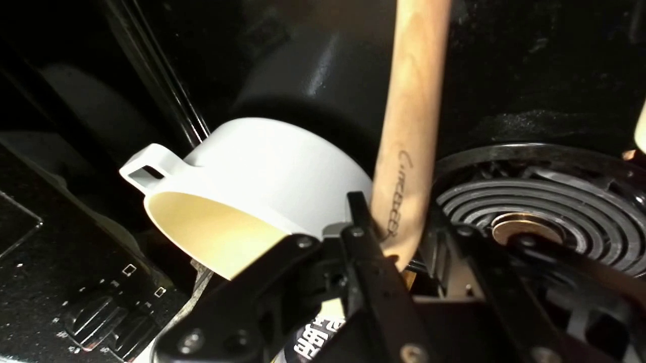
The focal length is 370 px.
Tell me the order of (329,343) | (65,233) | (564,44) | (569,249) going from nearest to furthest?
(329,343), (569,249), (564,44), (65,233)

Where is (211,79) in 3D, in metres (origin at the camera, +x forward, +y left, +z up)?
(0.371, 0.114, 0.103)

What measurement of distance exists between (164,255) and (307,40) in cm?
33.5

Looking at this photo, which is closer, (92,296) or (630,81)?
(630,81)

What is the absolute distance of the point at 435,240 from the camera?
144 millimetres

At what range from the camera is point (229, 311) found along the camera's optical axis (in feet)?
0.295

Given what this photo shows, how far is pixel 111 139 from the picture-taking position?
368 millimetres

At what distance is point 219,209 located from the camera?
1.455 ft

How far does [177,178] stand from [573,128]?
0.298 meters

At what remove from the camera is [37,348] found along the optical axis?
14.27 inches

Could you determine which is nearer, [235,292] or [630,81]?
[235,292]

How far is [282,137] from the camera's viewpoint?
0.335 meters

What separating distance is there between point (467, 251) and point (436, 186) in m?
0.254

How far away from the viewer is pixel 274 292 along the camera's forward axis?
99 mm

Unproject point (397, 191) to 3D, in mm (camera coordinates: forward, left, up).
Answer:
(145, -28, -4)

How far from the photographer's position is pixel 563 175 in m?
0.283

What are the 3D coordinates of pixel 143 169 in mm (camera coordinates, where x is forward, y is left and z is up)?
(353, 174, 12)

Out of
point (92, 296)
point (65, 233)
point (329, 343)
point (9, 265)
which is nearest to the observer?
point (329, 343)

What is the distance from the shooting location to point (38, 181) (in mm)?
297

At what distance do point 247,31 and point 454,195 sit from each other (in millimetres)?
237

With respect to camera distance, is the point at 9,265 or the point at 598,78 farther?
the point at 9,265

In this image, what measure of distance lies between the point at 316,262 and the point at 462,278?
0.045m

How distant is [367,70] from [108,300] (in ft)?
1.140
